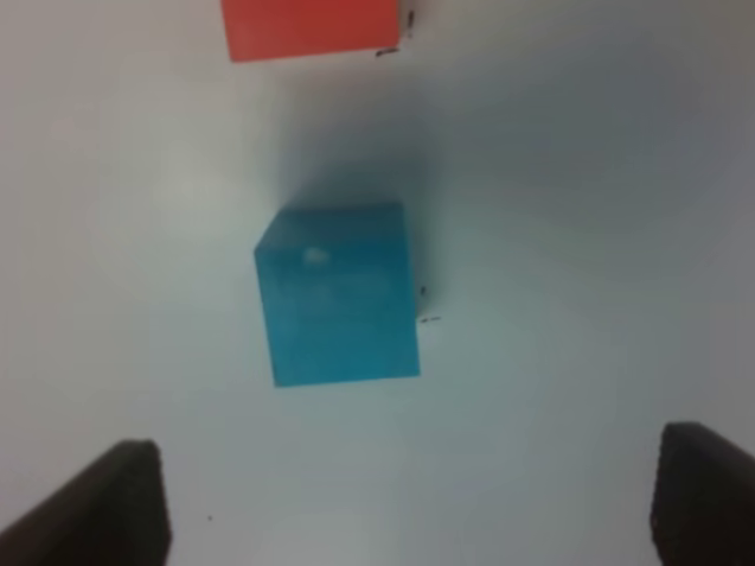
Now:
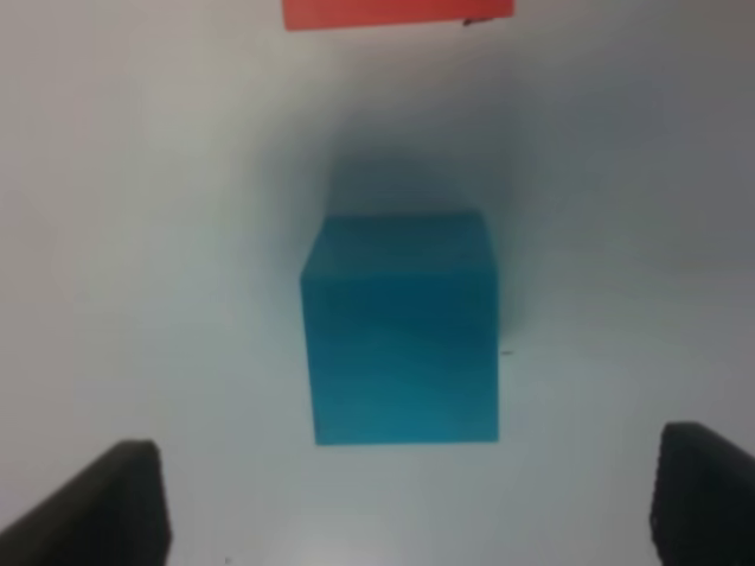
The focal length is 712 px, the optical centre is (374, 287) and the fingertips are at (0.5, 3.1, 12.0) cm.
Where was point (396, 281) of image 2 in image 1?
[330, 250]
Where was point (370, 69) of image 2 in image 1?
[305, 92]
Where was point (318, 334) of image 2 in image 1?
[271, 295]
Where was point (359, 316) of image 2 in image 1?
[303, 279]
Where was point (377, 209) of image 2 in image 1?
[319, 203]
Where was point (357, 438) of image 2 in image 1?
[307, 380]
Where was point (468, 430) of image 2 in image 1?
[394, 367]
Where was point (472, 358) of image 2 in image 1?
[393, 309]
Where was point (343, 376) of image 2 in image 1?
[292, 329]
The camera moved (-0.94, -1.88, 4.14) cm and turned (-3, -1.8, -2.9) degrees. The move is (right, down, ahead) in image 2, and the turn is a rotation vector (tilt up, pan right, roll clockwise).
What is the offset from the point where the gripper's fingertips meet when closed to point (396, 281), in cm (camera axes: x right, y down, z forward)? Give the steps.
Match in image 1: (330, 250)
Lens distortion: small
Without the rotation = (330, 250) rotated by (3, 1.8, 2.9) degrees = (355, 211)
Shift in y = 211 - 281 = -70 px
Pixels from centre = 211 - 287 = -76 px
Depth = (focal length · move down - pixels from centre · move ahead) / shift = (712 · (-1.88) - (-76) · 4.14) / (-70) = (-1338.56 - (-314.64)) / (-70) = -1023.92 / (-70) = 14.6 cm
Right of the camera = (x - centre x) · depth / focal length = (396 - 374) · 14.6 / 712 = 0.5 cm
Down from the camera = (y - centre y) · depth / focal length = (281 - 287) · 14.6 / 712 = -0.1 cm
From the fingertips = (right, down, depth) - fingertips = (0.5, -0.1, 14.6) - (0.5, 3.1, 12.0) = (0.0, -3.2, 2.6) cm
Would the fingertips close on that exact spot? no
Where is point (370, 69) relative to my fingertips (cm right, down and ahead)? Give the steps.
Match in image 1: (305, 92)
Lens distortion: small
Without the rotation = (305, 92) rotated by (3, 1.8, 2.9) degrees = (338, 49)
Shift in x = 338 - 370 = -32 px
Pixels from centre = 338 - 374 = -36 px
Depth = (focal length · move right - pixels from centre · move ahead) / shift = (712 · (-0.94) - (-36) · 4.14) / (-32) = (-669.28 - (-149.04)) / (-32) = -520.24 / (-32) = 16.3 cm
Right of the camera = (x - centre x) · depth / focal length = (370 - 374) · 16.3 / 712 = -0.1 cm
Down from the camera = (y - centre y) · depth / focal length = (69 - 287) · 16.3 / 712 = -5.0 cm
From the fingertips = (right, down, depth) - fingertips = (-0.1, -5.0, 16.3) - (0.5, 3.1, 12.0) = (-0.6, -8.1, 4.3) cm
Would the fingertips close on that exact spot? no
